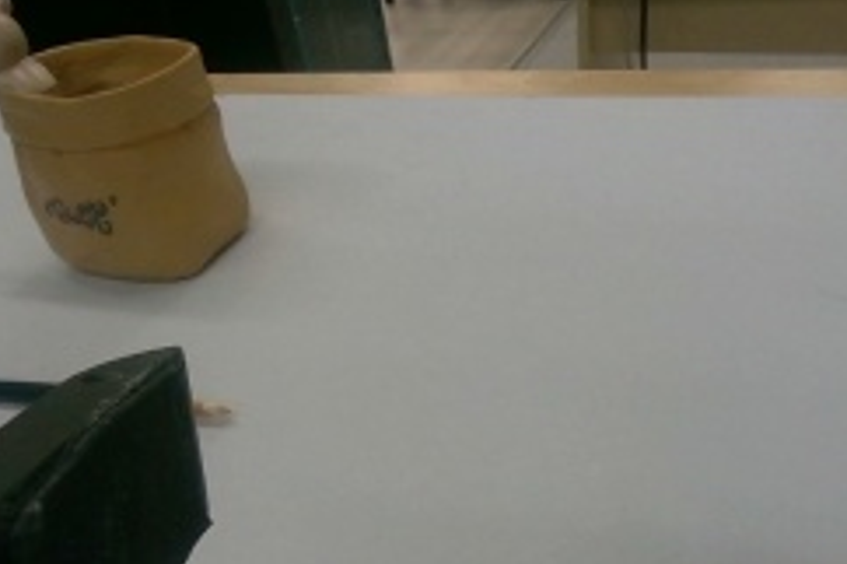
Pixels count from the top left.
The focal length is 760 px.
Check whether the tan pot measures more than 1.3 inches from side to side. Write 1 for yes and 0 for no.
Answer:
1
